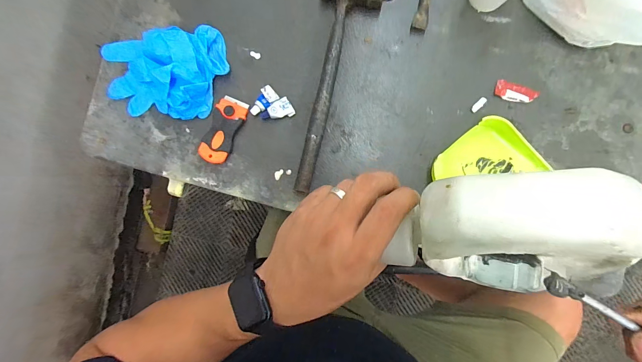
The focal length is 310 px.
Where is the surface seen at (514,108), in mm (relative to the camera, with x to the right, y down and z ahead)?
(263, -98, 421)

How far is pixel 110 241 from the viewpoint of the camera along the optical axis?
112.2 centimetres

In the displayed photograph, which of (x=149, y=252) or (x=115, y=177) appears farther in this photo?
(x=149, y=252)

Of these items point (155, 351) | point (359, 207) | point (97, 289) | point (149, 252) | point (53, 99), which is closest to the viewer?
point (359, 207)

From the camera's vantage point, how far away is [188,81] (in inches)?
16.71

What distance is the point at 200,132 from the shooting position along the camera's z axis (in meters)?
0.448

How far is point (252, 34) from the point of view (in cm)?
45.6

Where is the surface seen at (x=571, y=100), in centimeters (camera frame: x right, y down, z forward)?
(33.5, -10.8, 41.5)

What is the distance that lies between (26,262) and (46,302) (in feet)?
0.412

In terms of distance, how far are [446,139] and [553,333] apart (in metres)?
0.392

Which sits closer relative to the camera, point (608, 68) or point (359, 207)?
point (359, 207)

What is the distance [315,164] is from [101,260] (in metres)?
1.053

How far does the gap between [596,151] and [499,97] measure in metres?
0.145

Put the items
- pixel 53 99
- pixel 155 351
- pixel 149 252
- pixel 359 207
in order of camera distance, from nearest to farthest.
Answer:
pixel 359 207
pixel 155 351
pixel 53 99
pixel 149 252

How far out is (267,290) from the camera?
0.853 ft

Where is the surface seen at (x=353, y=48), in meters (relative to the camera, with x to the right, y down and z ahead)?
(0.046, -0.188, 0.442)

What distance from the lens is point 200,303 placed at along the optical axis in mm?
303

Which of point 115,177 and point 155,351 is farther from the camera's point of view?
point 115,177

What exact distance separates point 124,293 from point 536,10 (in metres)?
1.486

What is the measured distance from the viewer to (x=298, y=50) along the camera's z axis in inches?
17.90

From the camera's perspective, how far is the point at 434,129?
427 millimetres

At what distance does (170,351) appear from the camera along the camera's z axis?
11.56 inches

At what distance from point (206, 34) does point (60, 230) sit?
88.7cm
